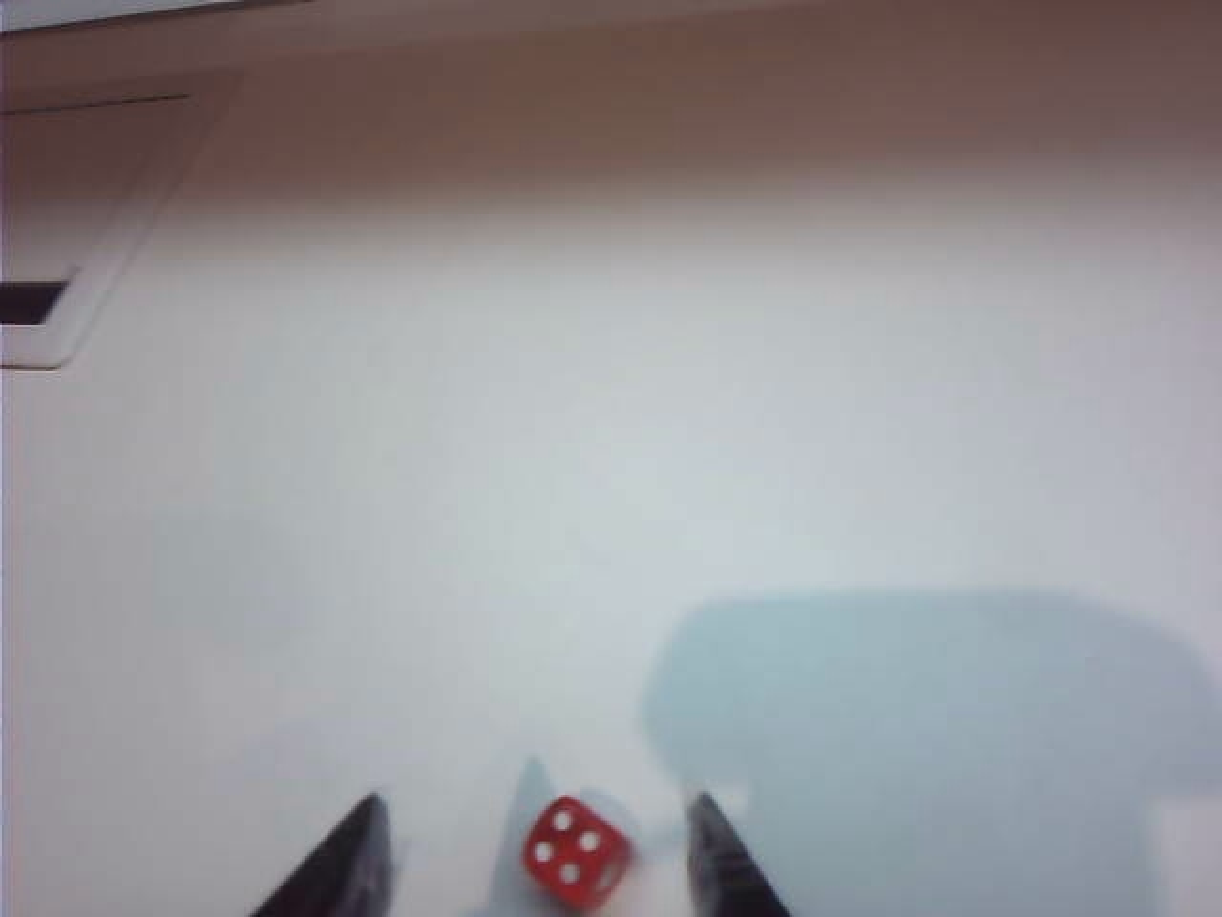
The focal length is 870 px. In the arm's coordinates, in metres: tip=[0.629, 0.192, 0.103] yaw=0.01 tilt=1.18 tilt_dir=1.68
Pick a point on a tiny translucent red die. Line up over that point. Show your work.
Tiny translucent red die: at (573, 853)
Where the gripper would land: (627, 863)
Gap right in the image ≈ -0.008 m
Gap up in the image ≈ 0.001 m
Image right, in the arm's axes = (cos(yaw), sin(yaw)) = (cos(0.01), sin(0.01)) = (1.000, 0.010)
Image up, in the arm's axes = (-sin(yaw), cos(yaw)) = (-0.010, 1.000)
Move = gap right × image right + gap up × image up = -0.008 × (1.000, 0.010) + 0.001 × (-0.010, 1.000) = (-0.008, 0.001) m
Goal = tip + move = (0.629, 0.192) + (-0.008, 0.001) = (0.621, 0.193) m
Length of the move = √((-0.008)² + 0.001²) = 0.008 m
Already lined up (within 0.02 m)? 0.008 < 0.02, so yes
